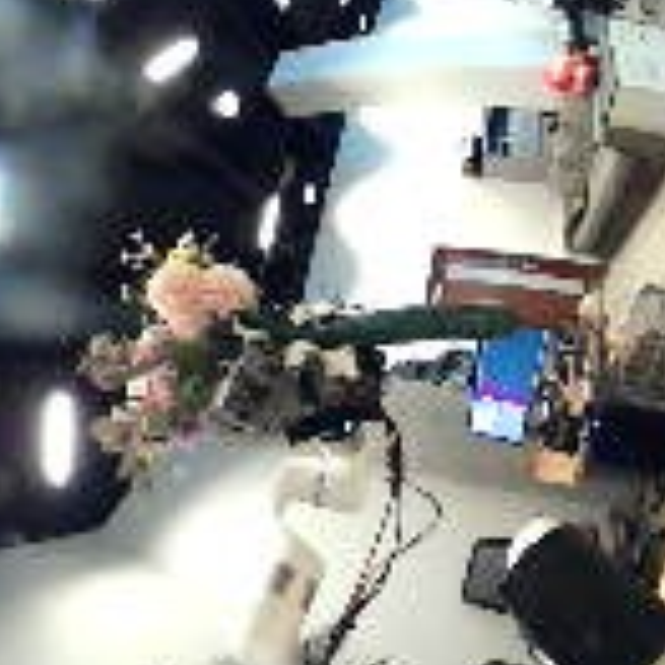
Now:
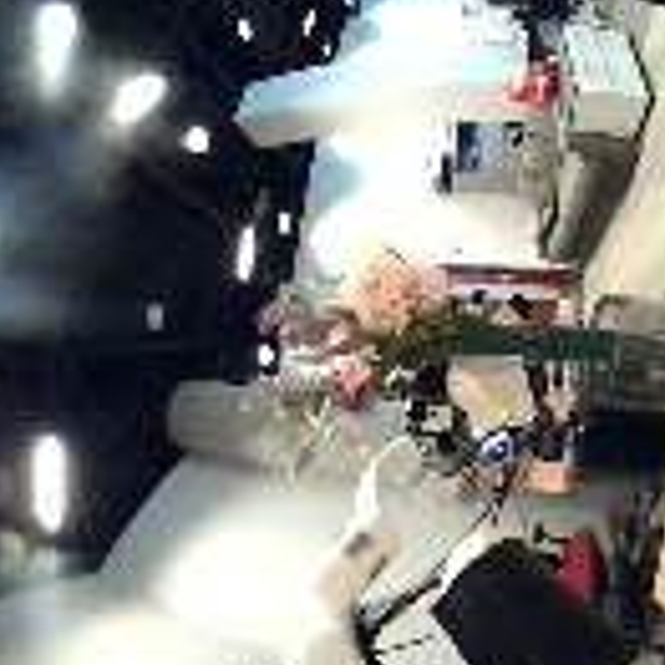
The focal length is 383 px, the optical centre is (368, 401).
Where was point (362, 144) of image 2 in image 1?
[393, 121]
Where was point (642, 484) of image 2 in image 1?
[649, 484]
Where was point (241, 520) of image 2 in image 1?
[246, 487]
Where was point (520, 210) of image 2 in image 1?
[549, 200]
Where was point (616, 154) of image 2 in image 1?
[652, 153]
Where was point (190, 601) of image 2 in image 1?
[189, 564]
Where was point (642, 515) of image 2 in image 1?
[644, 515]
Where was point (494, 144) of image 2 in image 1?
[527, 131]
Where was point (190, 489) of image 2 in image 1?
[194, 453]
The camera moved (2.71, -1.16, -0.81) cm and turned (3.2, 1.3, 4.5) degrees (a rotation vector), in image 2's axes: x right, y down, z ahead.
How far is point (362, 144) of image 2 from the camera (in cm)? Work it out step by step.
Match in image 1: (393, 121)
Lens distortion: too large to triangulate
Depth ≈ 497.4 cm
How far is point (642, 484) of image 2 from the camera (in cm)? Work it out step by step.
Match in image 1: (649, 484)
Lens distortion: too large to triangulate
Depth ≈ 200.0 cm
